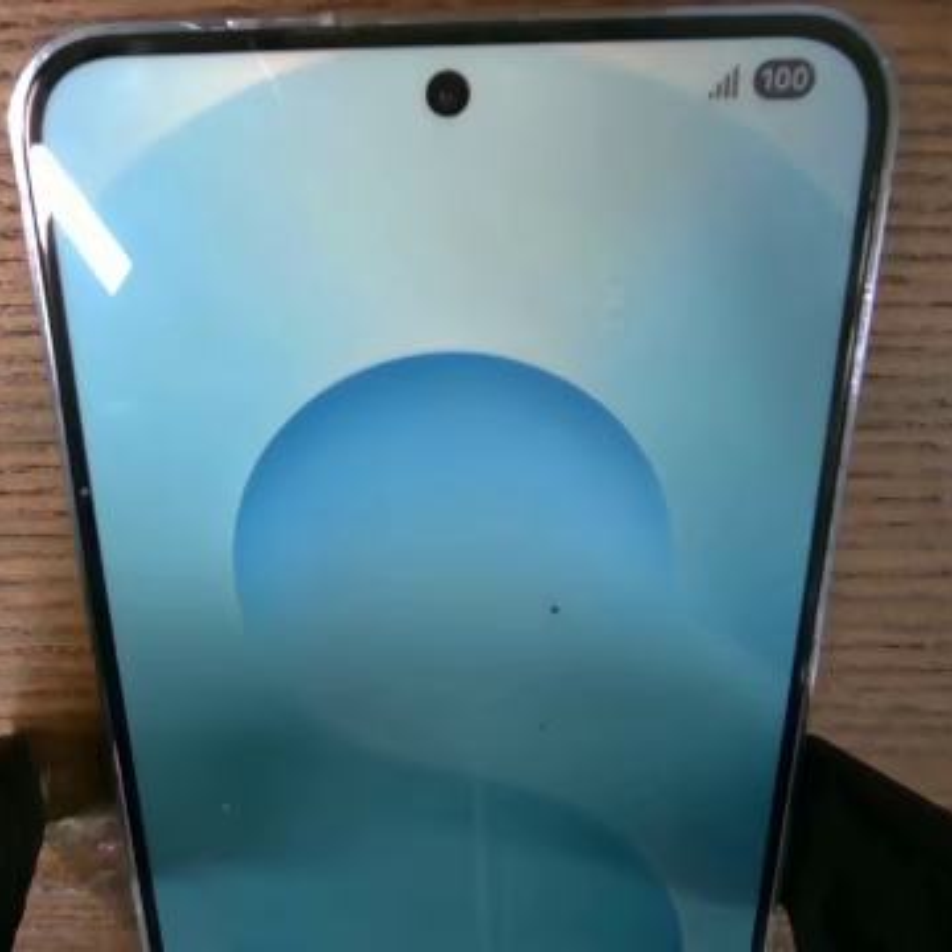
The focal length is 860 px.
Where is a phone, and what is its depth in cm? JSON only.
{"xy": [456, 260], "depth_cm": 7.1}
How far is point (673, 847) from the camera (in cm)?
9.1
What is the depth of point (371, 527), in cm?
7.8
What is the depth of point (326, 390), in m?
0.074
